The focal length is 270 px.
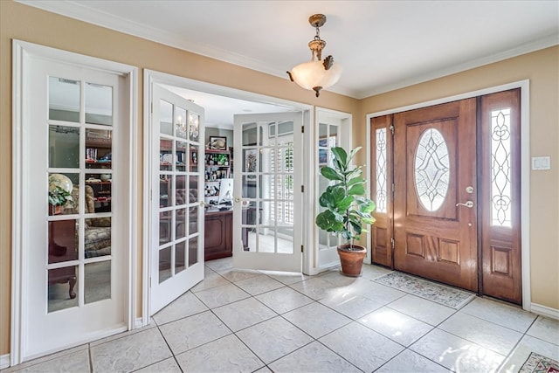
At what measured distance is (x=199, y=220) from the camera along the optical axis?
3.07 metres

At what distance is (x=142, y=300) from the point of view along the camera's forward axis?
2223 mm

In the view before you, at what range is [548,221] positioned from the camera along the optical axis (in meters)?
2.36

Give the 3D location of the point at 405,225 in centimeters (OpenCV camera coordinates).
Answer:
(163, 51, 341)

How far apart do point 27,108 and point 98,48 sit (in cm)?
66

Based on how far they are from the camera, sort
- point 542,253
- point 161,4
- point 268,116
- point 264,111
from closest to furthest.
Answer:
point 161,4 < point 542,253 < point 268,116 < point 264,111

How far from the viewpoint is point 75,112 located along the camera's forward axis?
6.47ft

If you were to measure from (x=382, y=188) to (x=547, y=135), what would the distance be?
172cm

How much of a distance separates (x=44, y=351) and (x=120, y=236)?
2.86 ft

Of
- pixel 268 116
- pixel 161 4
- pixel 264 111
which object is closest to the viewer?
pixel 161 4

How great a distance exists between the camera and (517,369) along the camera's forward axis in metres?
1.69

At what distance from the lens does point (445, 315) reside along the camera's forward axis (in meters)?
2.37

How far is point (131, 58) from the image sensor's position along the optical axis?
2156mm

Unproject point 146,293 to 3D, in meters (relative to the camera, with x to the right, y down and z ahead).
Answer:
(-1.12, 0.90, 2.23)

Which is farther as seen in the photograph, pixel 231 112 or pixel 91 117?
pixel 231 112

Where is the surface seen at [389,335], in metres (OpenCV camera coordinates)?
(0.86, 1.16, 2.08)

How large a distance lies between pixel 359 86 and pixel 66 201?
11.3ft

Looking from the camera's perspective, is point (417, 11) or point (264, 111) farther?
point (264, 111)

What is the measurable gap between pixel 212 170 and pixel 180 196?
3.15m

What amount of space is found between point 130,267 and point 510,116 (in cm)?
372

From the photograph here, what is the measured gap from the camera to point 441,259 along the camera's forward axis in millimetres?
3088

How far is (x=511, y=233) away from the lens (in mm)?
2576

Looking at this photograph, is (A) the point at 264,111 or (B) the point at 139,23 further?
(A) the point at 264,111
